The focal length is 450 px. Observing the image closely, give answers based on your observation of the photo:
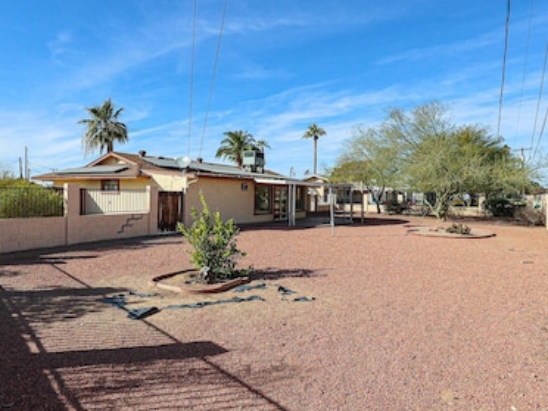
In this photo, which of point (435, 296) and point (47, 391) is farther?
point (435, 296)

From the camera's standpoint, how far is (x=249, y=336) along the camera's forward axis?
18.6 feet

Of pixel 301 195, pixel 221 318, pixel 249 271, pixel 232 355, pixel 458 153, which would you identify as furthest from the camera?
pixel 301 195

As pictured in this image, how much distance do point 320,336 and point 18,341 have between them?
3.60 m

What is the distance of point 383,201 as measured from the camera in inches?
1645

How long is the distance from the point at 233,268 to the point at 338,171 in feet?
87.0

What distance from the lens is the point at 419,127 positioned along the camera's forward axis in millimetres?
27571

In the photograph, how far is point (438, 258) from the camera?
12.6 m

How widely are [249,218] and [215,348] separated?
67.0 ft

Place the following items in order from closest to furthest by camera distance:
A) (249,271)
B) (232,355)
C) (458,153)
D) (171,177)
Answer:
(232,355) → (249,271) → (171,177) → (458,153)

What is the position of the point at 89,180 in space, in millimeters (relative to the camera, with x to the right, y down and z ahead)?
(-9269, -1265, 22117)

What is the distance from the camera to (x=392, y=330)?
235 inches

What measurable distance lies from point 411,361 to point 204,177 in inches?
690

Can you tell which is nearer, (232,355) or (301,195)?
(232,355)

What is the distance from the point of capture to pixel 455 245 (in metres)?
15.8

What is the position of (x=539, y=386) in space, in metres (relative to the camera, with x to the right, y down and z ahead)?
(2.44, 1.67, 4.33)

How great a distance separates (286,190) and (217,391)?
2618 centimetres

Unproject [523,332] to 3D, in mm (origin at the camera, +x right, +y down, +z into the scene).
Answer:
(3182, 1615, 5984)

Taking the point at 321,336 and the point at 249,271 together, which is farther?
the point at 249,271

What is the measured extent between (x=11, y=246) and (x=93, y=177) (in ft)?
30.1

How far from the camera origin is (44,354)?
15.7 ft

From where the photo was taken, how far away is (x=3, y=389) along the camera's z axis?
3893 millimetres

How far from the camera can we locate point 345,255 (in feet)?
43.2
